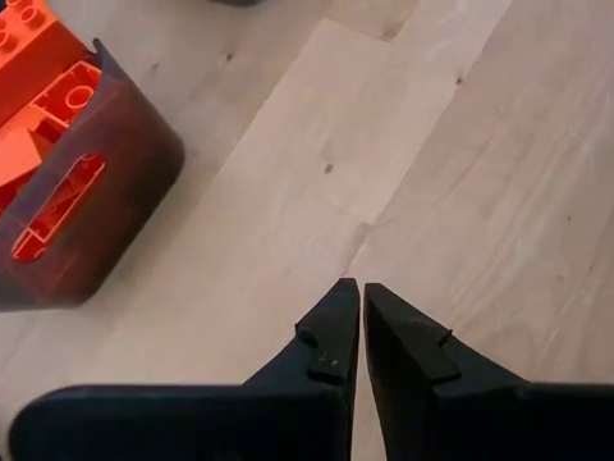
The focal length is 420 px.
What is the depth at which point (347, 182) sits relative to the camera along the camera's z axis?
0.220 m

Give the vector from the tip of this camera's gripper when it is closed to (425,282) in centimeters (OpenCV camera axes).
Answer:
(4.3, 0.4, 8.8)

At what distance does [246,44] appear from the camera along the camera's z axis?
0.852 feet

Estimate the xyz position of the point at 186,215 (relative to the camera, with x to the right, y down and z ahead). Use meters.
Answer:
(-0.069, -0.008, 0.239)

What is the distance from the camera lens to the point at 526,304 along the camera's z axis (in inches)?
7.21

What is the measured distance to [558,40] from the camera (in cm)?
21.1

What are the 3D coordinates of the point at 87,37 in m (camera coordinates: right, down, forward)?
(-0.153, -0.134, 0.294)

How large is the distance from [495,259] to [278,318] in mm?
110

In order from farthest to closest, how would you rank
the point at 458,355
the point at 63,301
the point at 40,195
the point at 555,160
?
the point at 63,301
the point at 555,160
the point at 40,195
the point at 458,355

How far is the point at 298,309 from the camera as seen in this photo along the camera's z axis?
20.9cm

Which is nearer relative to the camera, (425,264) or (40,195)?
(40,195)

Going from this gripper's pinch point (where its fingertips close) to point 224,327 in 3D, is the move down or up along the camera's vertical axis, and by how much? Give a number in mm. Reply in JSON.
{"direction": "down", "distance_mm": 30}

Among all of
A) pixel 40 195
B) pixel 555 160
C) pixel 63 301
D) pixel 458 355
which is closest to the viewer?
pixel 458 355

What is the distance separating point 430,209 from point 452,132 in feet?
0.142

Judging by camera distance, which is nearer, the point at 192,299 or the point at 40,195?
the point at 40,195

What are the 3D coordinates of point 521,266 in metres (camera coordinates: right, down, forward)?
(0.100, 0.017, 0.188)

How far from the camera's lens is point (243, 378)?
207mm

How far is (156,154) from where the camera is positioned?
221 millimetres

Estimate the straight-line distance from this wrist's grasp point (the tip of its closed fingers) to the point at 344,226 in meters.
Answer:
0.108

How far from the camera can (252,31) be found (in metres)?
0.261

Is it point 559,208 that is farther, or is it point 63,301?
point 63,301

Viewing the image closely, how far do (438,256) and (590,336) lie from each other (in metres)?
0.073

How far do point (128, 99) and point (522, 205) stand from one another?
190mm

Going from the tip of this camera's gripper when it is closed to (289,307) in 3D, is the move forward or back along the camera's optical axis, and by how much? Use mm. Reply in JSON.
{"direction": "forward", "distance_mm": 102}

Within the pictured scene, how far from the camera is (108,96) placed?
179mm

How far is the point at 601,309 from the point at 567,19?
15.1 cm
